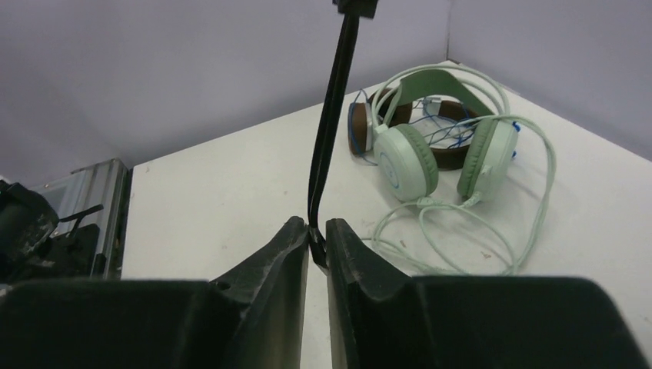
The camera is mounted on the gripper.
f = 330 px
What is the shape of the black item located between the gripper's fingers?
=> Long, thin and strip-like
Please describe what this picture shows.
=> A robotic gripper is positioned at a thin black strand above a white tabletop, on which a pale green headset with a cable lies next to a brown item with blue wires.
For the brown headset @ (453, 161) and the spot at (190, 26), which is farther from the camera?
=> spot at (190, 26)
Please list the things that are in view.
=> Gripper, black strand, headphones, cables, white table
More than 100 centimetres between the camera and the spot at (620, 111)? Yes or no?
=> No
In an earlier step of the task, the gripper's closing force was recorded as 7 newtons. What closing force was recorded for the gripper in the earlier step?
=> The recorded closing force was 7 newtons.
Give me the range from the camera to the mint green headset @ (410, 161). [centimetres] Number only.
=> 38.9
What's the camera depth reading for the spot at (287, 340)? [centimetres] Number only.
=> 8.7
